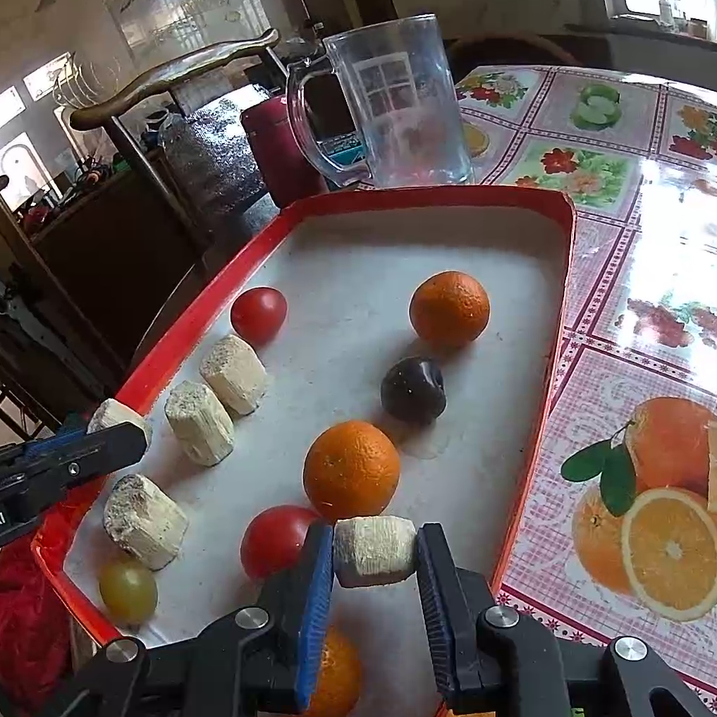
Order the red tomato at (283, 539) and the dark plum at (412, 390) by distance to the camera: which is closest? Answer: The red tomato
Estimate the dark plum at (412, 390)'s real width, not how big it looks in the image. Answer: 1.0 inches
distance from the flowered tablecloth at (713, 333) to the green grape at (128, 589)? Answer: 11.5 inches
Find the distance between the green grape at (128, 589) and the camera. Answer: 5.8 inches
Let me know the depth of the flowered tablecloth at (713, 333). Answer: 6.4 inches
